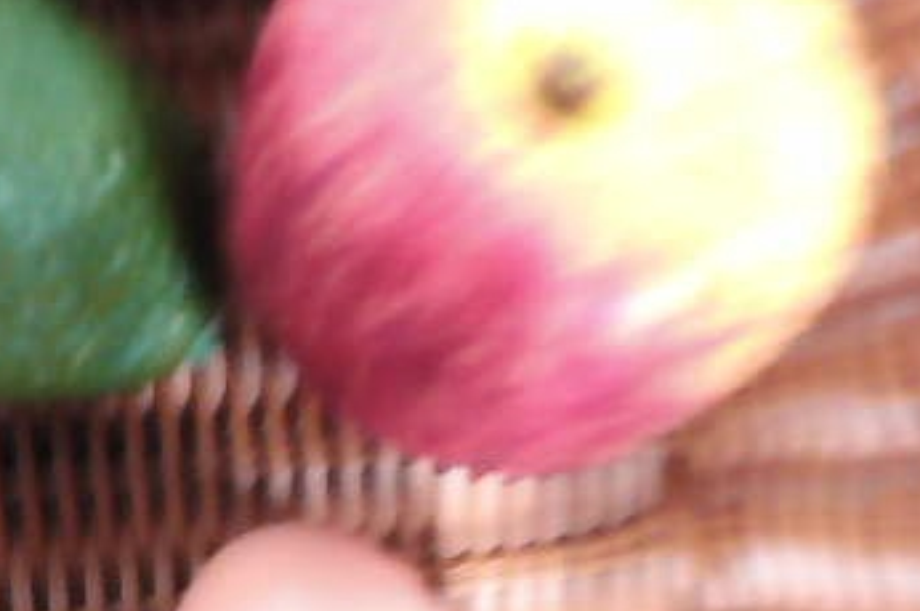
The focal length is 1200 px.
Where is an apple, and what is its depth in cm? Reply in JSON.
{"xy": [562, 128], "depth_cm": 11.6}
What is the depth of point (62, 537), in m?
0.18
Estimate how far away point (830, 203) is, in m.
0.12
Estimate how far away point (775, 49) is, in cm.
12.1
